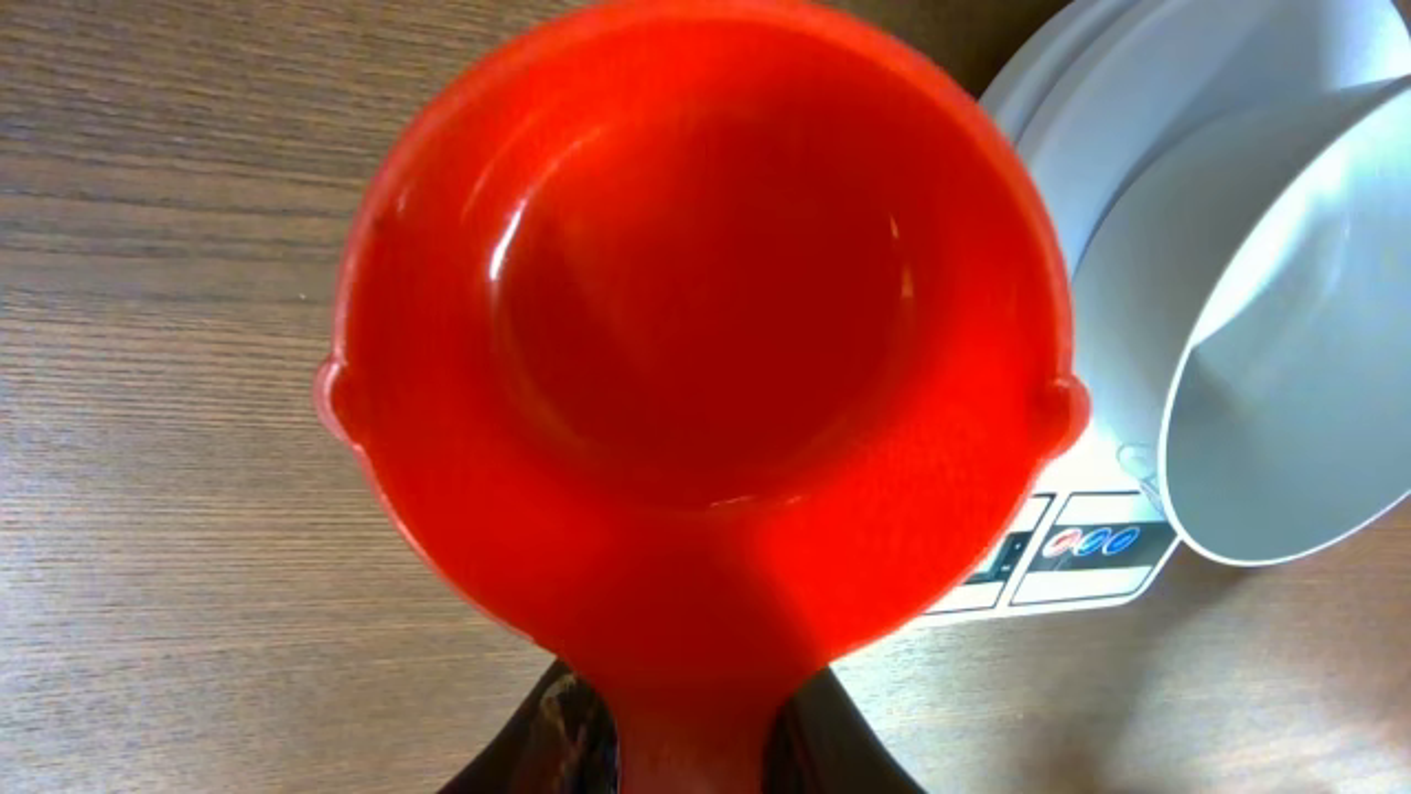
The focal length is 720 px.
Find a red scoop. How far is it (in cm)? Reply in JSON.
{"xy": [702, 400], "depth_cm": 10.0}
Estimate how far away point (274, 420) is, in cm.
18.1
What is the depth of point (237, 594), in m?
0.197
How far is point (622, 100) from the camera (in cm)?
8.0
